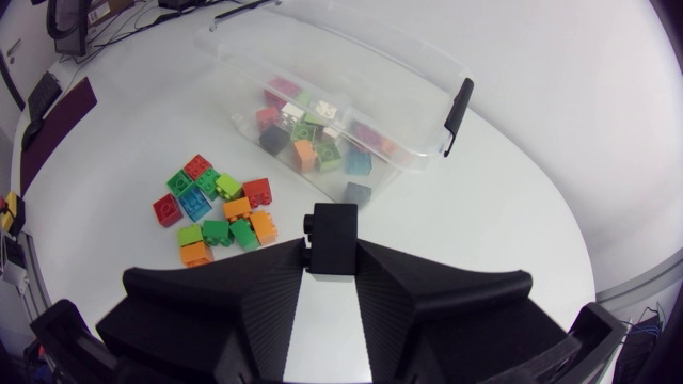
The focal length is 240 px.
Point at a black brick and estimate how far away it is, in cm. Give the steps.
Position in the image: (332, 237)
Edge pixels: (308, 239), (358, 239)
Apparent size = 358 - 308 = 50 px
Real size ≈ 2.0 cm
Depth = focal length × real size / apparent size = 240 × 2.0 / 50 = 9.6 cm
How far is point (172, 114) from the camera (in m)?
0.36
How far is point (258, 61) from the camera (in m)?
0.18
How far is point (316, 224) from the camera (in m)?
0.10
